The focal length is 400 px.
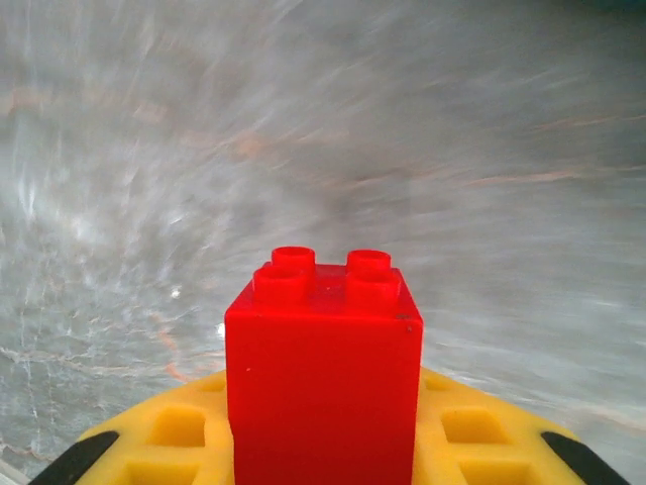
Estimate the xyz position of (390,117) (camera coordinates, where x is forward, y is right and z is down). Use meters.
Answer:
(0.150, 0.024, -0.046)

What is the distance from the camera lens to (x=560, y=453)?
0.187 feet

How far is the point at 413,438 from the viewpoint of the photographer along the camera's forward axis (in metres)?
0.06

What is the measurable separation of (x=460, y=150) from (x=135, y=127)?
0.13 meters

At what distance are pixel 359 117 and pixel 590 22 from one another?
0.287ft

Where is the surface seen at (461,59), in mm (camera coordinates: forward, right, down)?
(145, 50, -67)

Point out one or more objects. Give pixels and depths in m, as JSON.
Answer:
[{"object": "red square brick", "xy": [323, 374], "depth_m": 0.063}]

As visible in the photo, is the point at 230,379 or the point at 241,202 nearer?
the point at 230,379

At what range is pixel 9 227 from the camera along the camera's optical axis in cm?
17.3

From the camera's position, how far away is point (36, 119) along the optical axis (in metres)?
0.17

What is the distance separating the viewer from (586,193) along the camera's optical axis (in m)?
0.14

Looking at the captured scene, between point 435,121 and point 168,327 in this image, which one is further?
point 168,327

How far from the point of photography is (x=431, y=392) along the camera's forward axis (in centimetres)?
7.7

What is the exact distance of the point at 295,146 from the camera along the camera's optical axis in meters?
0.15

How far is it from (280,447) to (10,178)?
178 millimetres

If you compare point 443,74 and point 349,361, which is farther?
point 443,74

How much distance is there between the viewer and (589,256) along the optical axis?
5.77 inches

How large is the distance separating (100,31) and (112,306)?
115mm
